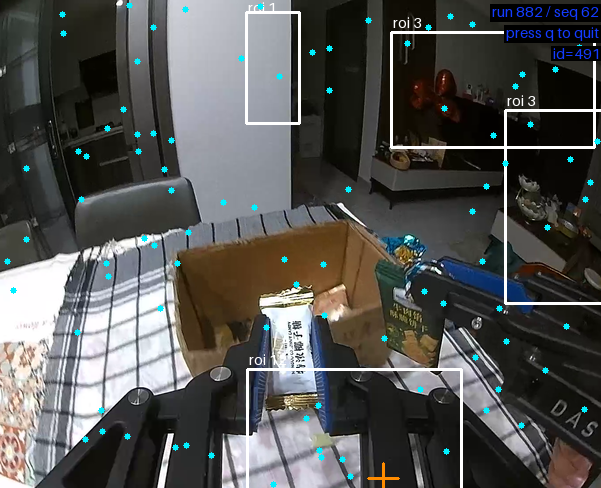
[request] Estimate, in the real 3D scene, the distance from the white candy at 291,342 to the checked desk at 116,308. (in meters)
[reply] 0.44
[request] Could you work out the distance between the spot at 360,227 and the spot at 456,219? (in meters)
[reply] 2.42
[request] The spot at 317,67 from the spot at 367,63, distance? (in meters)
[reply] 1.11
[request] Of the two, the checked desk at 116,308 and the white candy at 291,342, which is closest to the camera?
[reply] white candy
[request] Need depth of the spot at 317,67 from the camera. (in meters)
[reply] 3.04
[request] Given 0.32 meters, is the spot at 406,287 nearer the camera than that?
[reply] yes
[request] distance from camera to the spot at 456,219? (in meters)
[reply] 2.30
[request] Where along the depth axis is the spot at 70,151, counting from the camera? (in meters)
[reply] 2.26
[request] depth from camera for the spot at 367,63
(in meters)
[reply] 2.19
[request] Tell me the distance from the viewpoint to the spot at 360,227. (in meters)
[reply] 0.35
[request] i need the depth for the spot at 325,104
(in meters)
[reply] 3.23
